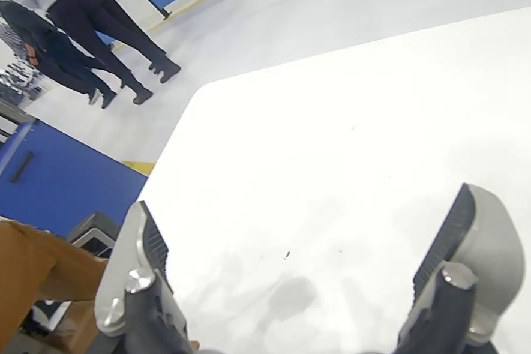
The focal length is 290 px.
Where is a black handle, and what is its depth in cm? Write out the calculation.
Position in the image: (27, 158)
Opposite edges: (11, 183), (31, 152)
Size in the image = sqrt((31 - 11)^2 + (183 - 152)^2) = 37 px
Physical size ≈ 14.9 cm
Distance from the camera = focal length * physical size / size in the image = 290 * 14.9 / 37 = 116.8 cm
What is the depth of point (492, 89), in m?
0.343
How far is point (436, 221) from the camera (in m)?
0.308
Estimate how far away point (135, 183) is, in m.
1.473
